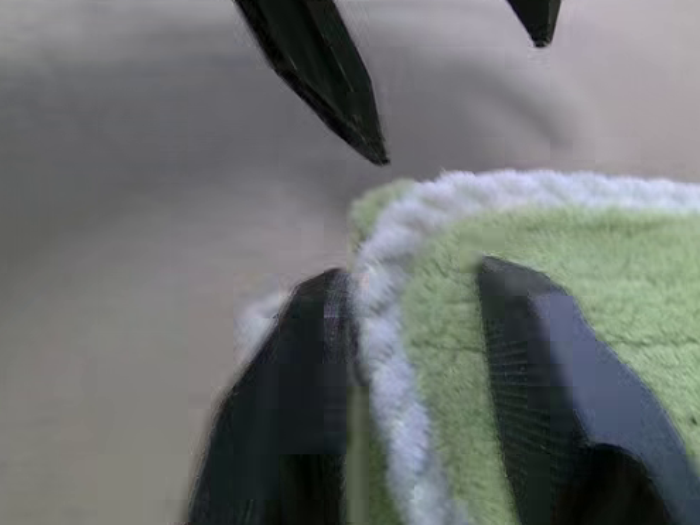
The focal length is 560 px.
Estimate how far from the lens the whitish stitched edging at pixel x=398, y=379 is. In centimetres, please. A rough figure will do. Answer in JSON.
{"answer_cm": 9}
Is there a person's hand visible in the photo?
No, none is visible.
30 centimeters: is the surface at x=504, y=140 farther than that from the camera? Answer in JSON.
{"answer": false}
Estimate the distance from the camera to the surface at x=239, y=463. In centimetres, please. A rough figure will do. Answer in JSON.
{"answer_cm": 6}
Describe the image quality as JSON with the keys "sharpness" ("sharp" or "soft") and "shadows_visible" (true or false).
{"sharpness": "soft", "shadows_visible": true}
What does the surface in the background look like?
A plain, pale greyish surface.
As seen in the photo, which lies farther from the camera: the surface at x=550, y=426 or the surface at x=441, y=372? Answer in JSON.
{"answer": "surface at x=441, y=372"}
